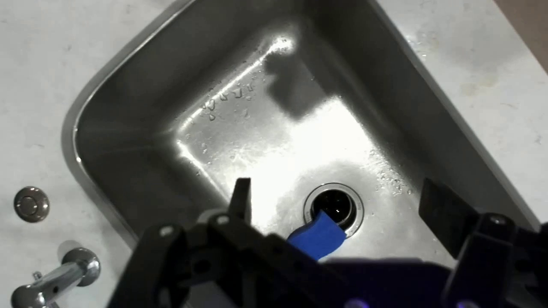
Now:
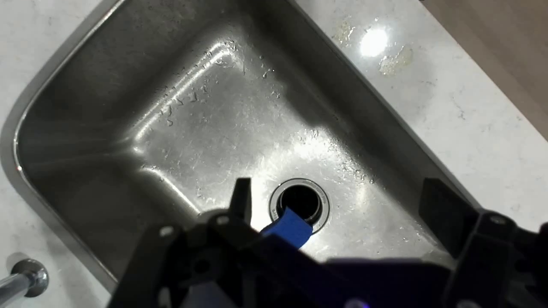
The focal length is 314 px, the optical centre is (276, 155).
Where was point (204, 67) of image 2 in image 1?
[252, 64]
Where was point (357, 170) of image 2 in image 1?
[396, 180]
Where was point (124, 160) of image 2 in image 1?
[165, 151]
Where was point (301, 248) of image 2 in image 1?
[333, 252]
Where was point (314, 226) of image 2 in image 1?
[346, 231]
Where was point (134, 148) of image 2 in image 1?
[175, 140]
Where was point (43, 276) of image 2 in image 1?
[96, 266]
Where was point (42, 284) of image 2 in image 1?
[94, 274]
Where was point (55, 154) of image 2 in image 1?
[107, 142]
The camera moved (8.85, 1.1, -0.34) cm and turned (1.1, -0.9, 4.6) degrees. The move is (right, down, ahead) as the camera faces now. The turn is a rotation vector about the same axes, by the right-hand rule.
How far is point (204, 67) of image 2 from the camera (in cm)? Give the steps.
Match in image 1: (252, 64)
Lens distortion: small
Corrected for the turn = (252, 64) rotated by (-1.1, 0.9, -4.6) degrees = (250, 73)
Disparity in x = 250 - 204 = 46 px
Pixels from centre = 250 - 276 = -26 px
Depth = (focal length * move right - pixels from centre * move ahead) / disparity = (314 * 8.85 - (-26) * (-0.34)) / 46 = (2778.9 - 8.84) / 46 = 2770.06 / 46 = 60.2 cm
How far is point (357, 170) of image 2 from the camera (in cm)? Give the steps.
Match in image 1: (396, 180)
Lens distortion: small
Corrected for the turn = (396, 180) rotated by (-1.1, 0.9, -4.6) degrees = (404, 176)
Disparity in x = 404 - 357 = 47 px
Pixels from centre = 404 - 276 = 128 px
Depth = (focal length * move right - pixels from centre * move ahead) / disparity = (314 * 8.85 - 128 * (-0.34)) / 47 = (2778.9 - (-43.52)) / 47 = 2822.42 / 47 = 60.1 cm
